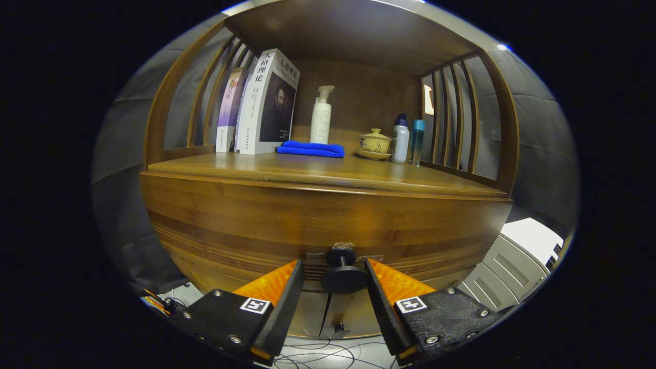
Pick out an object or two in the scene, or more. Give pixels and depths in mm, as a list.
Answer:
- white pump bottle [321, 115]: 336 mm
- saucer [373, 156]: 355 mm
- countertop [287, 171]: 142 mm
- folded blue cloth [311, 149]: 316 mm

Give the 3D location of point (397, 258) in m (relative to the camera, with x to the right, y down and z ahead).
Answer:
(0.069, 0.082, 0.156)

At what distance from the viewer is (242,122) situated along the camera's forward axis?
24.5 centimetres

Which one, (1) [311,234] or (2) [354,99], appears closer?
(1) [311,234]

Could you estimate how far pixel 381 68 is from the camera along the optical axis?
377 millimetres

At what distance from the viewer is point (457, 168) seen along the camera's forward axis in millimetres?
290

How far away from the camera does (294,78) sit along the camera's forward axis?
318mm

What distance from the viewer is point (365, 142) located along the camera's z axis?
0.354m

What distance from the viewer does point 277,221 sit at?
0.450ft

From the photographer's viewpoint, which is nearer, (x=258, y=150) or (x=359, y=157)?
(x=258, y=150)

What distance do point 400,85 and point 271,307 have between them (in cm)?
62.2

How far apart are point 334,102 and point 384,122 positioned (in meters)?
0.163

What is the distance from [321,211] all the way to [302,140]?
36.9 cm

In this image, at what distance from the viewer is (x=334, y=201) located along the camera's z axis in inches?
5.34

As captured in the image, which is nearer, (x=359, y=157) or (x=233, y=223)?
(x=233, y=223)

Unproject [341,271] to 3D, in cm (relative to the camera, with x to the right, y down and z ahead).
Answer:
(0.6, 7.0, 11.5)

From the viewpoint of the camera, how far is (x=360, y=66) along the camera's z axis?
37.4 cm

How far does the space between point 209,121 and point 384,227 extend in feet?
1.198
